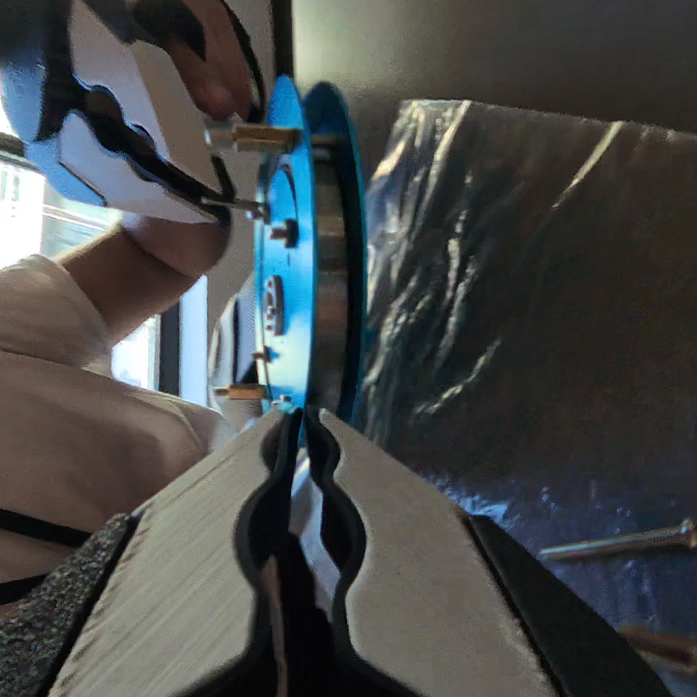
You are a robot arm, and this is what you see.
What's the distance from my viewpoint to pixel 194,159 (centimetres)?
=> Approx. 22 centimetres.
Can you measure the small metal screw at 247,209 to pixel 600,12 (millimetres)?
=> Approx. 115 millimetres.
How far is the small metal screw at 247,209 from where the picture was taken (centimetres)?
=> Approx. 21 centimetres.
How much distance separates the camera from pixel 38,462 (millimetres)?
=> Approx. 386 millimetres.
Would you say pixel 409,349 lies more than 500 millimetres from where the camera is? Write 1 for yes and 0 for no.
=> 0
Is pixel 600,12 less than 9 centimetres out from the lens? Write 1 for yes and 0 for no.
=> 0
